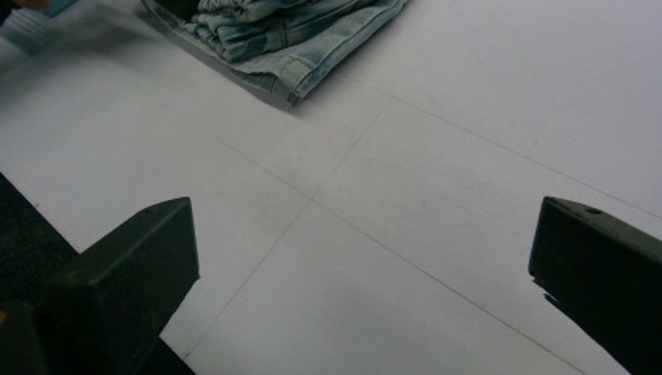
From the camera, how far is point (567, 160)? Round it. 20 centimeters, roughly.
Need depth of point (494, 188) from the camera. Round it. 20 centimeters.
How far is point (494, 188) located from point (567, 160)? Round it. About 5 centimeters.
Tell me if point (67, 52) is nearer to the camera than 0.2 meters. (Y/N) N
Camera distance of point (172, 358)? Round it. Estimated at 18 centimeters.
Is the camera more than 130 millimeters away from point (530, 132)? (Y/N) Y
